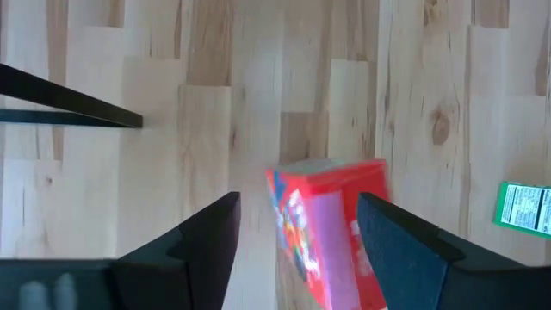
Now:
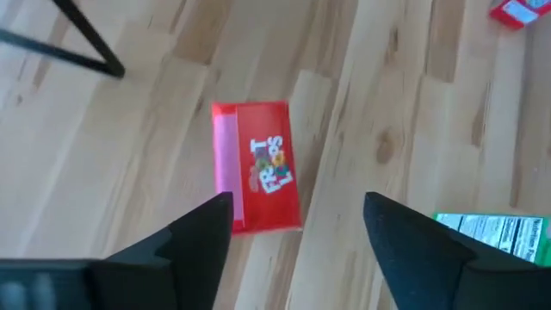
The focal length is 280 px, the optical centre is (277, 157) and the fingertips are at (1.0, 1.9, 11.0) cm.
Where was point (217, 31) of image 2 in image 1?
[227, 39]
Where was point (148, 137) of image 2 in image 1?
[191, 181]
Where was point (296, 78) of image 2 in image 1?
[329, 73]
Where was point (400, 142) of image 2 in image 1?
[456, 114]
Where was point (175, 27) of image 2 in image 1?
[180, 49]
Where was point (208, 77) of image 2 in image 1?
[234, 99]
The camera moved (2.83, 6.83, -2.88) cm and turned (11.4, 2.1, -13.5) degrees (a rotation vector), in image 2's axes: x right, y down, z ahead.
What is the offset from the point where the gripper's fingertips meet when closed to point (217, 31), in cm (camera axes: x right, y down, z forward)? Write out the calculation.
In image 1: (227, 39)
Lens distortion: small
With the camera's turn undone = (227, 39) rotated by (-11.4, -2.1, 13.5) degrees = (241, 91)
Parallax in y = 91 - 31 = 60 px
Pixels from centre = 91 - 157 = -66 px
Depth = (focal length * move down - pixels from centre * move ahead) / parallax = (280 * 6.83 - (-66) * (-2.88)) / 60 = (1912.4 - 190.08) / 60 = 1722.32 / 60 = 28.7 cm
Right of the camera = (x - centre x) * depth / focal length = (217 - 277) * 28.7 / 280 = -6.2 cm
Down from the camera = (y - centre y) * depth / focal length = (31 - 157) * 28.7 / 280 = -12.9 cm
From the fingertips = (right, down, depth) - fingertips = (-6.2, -12.9, 28.7) - (1.0, 1.9, 11.0) = (-7.2, -14.8, 17.7) cm
Between the fingers? no
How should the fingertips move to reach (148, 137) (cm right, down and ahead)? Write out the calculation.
In image 1: (191, 181)
Lens distortion: small
With the camera's turn undone = (191, 181) rotated by (-11.4, -2.1, 13.5) degrees = (167, 216)
Parallax in y = 216 - 137 = 79 px
Pixels from centre = 216 - 157 = 59 px
Depth = (focal length * move down - pixels from centre * move ahead) / parallax = (280 * 6.83 - 59 * (-2.88)) / 79 = (1912.4 - (-169.92)) / 79 = 2082.32 / 79 = 26.4 cm
Right of the camera = (x - centre x) * depth / focal length = (148 - 277) * 26.4 / 280 = -12.2 cm
Down from the camera = (y - centre y) * depth / focal length = (137 - 157) * 26.4 / 280 = -1.9 cm
From the fingertips = (right, down, depth) - fingertips = (-12.2, -1.9, 26.4) - (1.0, 1.9, 11.0) = (-13.2, -3.8, 15.4) cm
Between the fingers? no
